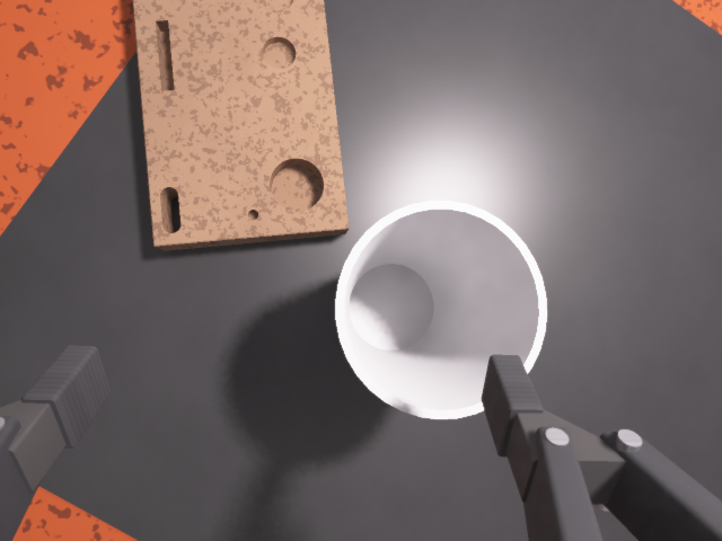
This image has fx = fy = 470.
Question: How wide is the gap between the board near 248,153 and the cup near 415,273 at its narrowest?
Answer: approximately 1.8 centimeters

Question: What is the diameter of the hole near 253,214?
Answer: approximately 0.5 centimeters

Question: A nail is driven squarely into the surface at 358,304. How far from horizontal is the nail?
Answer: approximately 90 degrees

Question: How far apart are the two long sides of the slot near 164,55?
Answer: approximately 0.6 centimeters

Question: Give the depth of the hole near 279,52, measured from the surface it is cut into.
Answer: approximately 0.5 centimeters

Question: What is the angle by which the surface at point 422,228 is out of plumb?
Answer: approximately 7 degrees

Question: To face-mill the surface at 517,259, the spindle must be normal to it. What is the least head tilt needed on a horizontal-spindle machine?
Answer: approximately 7 degrees

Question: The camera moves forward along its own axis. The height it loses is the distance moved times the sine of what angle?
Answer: approximately 81 degrees

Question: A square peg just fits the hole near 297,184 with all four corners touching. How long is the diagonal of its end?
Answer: approximately 2.7 centimeters

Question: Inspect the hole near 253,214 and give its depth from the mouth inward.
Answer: approximately 0.6 centimeters

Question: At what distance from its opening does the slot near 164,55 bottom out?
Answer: approximately 0.9 centimeters

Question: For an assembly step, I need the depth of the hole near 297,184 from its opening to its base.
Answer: approximately 1.3 centimeters

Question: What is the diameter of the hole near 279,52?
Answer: approximately 1.7 centimeters

